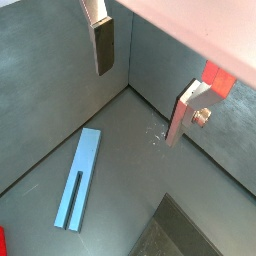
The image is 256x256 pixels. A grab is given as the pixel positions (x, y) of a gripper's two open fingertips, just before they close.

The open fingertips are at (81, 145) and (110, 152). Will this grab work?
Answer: No

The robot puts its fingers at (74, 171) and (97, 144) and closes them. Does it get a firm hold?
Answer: No

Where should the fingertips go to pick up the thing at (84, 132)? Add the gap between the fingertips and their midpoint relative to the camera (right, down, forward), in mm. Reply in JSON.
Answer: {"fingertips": [[66, 171], [97, 178]], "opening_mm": 62, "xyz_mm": [-82, 66, 298]}

